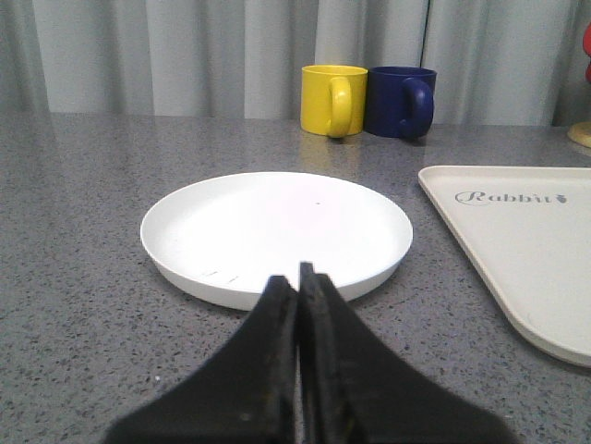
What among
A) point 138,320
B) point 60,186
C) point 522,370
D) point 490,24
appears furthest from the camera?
point 490,24

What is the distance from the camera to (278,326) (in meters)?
0.091

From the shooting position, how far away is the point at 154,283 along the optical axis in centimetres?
27.6

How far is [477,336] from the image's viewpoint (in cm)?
23.7

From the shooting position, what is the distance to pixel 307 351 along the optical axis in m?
0.101

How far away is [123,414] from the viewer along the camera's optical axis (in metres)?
0.187

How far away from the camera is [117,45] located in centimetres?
67.0

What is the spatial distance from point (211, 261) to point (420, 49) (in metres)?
0.495

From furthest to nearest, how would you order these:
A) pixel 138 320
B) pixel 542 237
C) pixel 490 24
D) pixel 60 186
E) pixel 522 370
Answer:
pixel 490 24 → pixel 60 186 → pixel 542 237 → pixel 138 320 → pixel 522 370

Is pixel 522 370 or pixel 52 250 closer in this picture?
pixel 522 370

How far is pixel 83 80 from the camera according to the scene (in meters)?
0.666

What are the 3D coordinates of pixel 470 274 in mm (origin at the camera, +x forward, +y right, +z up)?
(291, 111, -46)

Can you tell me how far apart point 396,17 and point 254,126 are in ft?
0.808

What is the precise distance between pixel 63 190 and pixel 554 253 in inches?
15.61

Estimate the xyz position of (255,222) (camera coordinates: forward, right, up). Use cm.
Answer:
(35.1, -3.2, -1.6)

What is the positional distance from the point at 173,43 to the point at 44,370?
1.750ft

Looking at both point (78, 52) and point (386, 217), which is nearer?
point (386, 217)

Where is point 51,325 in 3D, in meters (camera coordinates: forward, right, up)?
(0.238, -0.128, -0.064)

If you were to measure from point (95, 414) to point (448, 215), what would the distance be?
0.861ft

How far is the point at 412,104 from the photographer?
551 mm

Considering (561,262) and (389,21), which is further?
(389,21)

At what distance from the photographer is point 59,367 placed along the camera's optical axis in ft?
0.690

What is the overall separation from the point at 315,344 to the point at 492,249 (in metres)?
0.264
